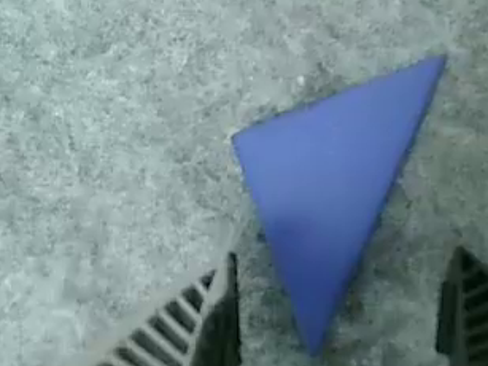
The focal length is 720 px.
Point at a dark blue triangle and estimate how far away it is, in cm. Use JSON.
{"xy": [333, 188], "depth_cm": 12.6}
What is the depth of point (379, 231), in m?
0.13
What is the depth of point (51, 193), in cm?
13.4
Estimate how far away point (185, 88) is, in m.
0.14
